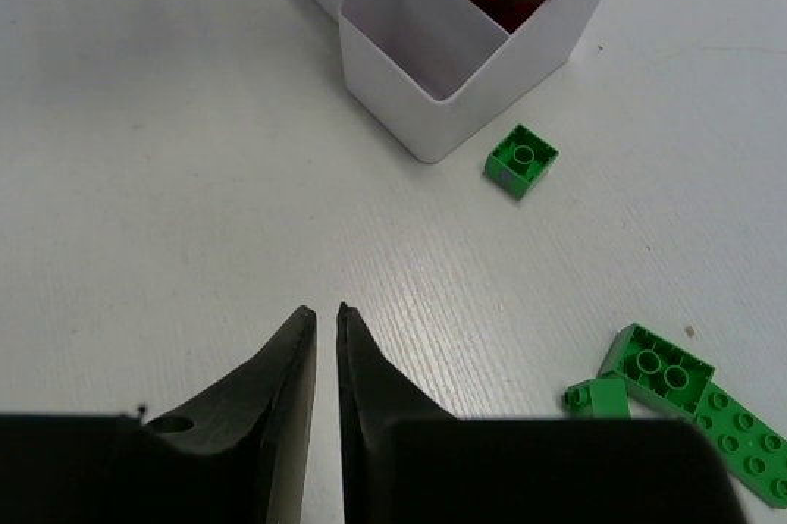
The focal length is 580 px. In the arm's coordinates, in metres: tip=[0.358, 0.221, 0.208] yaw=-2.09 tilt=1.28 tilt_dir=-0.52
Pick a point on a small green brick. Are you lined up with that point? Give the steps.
Small green brick: at (521, 159)
Where the gripper would land, going straight down: (337, 415)
Error right in the picture ~ 0.117 m
Error up in the picture ~ 0.159 m
Picture right, in the arm's axes = (cos(yaw), sin(yaw)) = (cos(-2.09), sin(-2.09)) = (-0.496, -0.868)
Picture up, in the arm's axes = (-sin(yaw), cos(yaw)) = (0.868, -0.496)
Move = error right * picture right + error up * picture up = 0.117 * (-0.496, -0.868) + 0.159 * (0.868, -0.496) = (0.080, -0.180) m
Target = tip + move = (0.358, 0.221) + (0.080, -0.180) = (0.438, 0.041) m
Distance to move = sqrt(0.080**2 + (-0.180)**2) = 0.197 m
Lined up (within 0.02 m)? 0.197 >= 0.02, so no
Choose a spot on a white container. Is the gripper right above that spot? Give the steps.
White container: at (433, 68)
Where the gripper would land, going straight down: (337, 415)
Error right in the picture ~ 0.062 m
Error up in the picture ~ 0.221 m
Picture right, in the arm's axes = (cos(yaw), sin(yaw)) = (cos(-2.09), sin(-2.09)) = (-0.496, -0.868)
Picture up, in the arm's axes = (-sin(yaw), cos(yaw)) = (0.868, -0.496)
Move = error right * picture right + error up * picture up = 0.062 * (-0.496, -0.868) + 0.221 * (0.868, -0.496) = (0.161, -0.163) m
Target = tip + move = (0.358, 0.221) + (0.161, -0.163) = (0.519, 0.058) m
Distance to move = sqrt(0.161**2 + (-0.163)**2) = 0.229 m
Lined up (within 0.02 m)? 0.229 >= 0.02, so no
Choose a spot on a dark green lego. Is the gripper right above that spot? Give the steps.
Dark green lego: at (665, 379)
Where the gripper would land, going straight down: (337, 415)
Error right in the picture ~ 0.177 m
Error up in the picture ~ 0.016 m
Picture right, in the arm's axes = (cos(yaw), sin(yaw)) = (cos(-2.09), sin(-2.09)) = (-0.496, -0.868)
Picture up, in the arm's axes = (-sin(yaw), cos(yaw)) = (0.868, -0.496)
Move = error right * picture right + error up * picture up = 0.177 * (-0.496, -0.868) + 0.016 * (0.868, -0.496) = (-0.074, -0.162) m
Target = tip + move = (0.358, 0.221) + (-0.074, -0.162) = (0.284, 0.059) m
Distance to move = sqrt((-0.074)**2 + (-0.162)**2) = 0.178 m
Lined up (within 0.02 m)? 0.178 >= 0.02, so no
